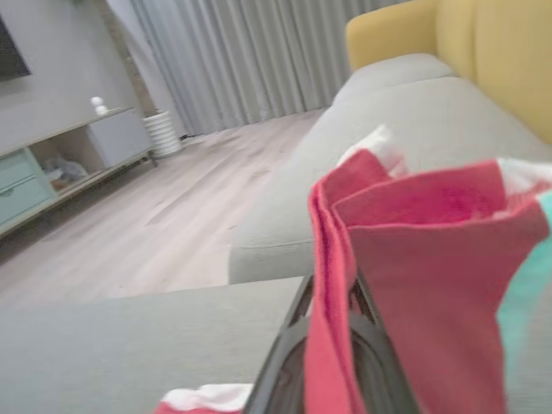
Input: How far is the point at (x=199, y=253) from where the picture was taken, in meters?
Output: roughly 1.365 meters
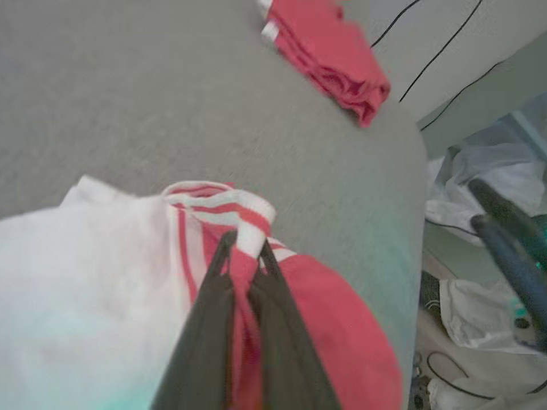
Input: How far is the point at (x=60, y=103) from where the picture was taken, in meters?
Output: roughly 0.147 meters
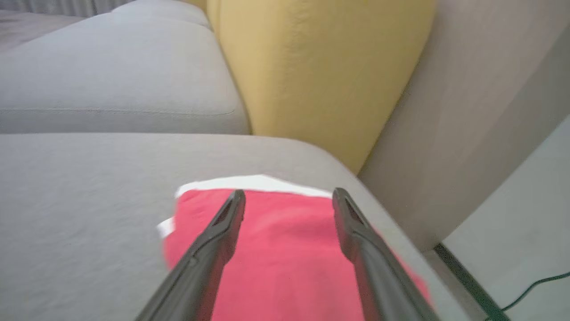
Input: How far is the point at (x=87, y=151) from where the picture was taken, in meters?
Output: roughly 0.225 meters
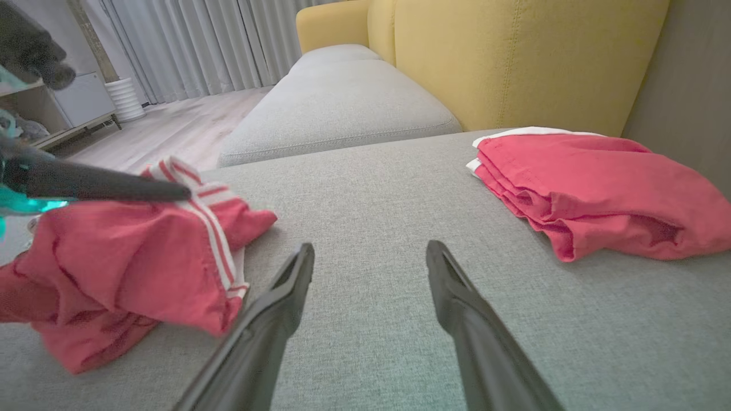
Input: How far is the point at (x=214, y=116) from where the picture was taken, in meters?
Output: roughly 2.326 meters
